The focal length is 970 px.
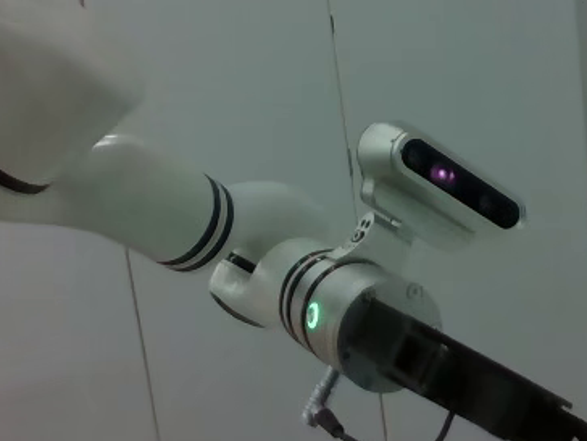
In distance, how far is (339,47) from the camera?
1.480 m

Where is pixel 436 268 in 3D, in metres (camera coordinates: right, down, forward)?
(0.227, 0.077, 1.540)

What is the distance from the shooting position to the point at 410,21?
1.460 meters

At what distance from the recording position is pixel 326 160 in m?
1.518

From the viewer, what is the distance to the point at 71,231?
5.246 feet

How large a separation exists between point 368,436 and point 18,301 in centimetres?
60.5

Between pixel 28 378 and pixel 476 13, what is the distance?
3.032ft

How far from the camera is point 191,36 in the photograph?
149.9 cm

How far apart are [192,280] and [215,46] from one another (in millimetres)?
374

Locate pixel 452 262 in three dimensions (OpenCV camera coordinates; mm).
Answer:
(252, 67, 1534)

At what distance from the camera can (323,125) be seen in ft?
4.943

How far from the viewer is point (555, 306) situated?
1534mm

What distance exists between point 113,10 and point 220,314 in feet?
1.641

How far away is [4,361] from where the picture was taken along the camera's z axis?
1.644m

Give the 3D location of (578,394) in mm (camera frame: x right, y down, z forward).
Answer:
(464, 285, 1565)

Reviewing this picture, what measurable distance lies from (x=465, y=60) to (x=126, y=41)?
51.4cm

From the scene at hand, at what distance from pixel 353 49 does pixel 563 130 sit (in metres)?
0.345

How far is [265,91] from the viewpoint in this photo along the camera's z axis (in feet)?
4.937
